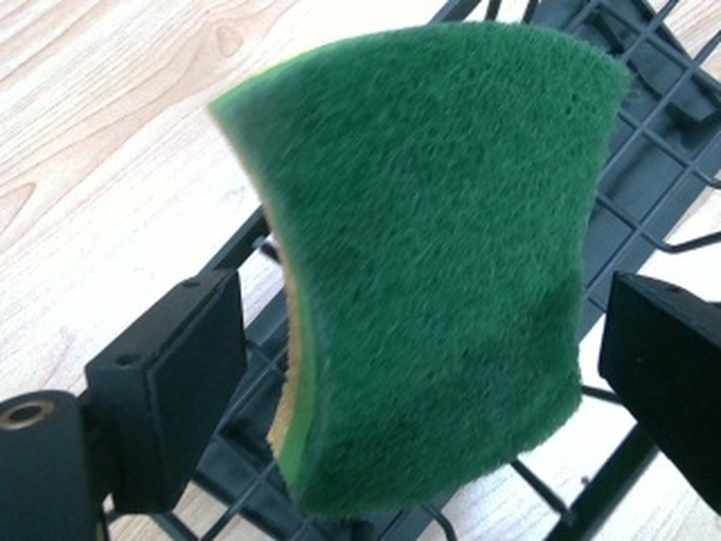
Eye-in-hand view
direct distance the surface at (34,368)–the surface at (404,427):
177mm.
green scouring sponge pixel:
(429,260)
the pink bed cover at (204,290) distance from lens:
Can't see any pink bed cover.
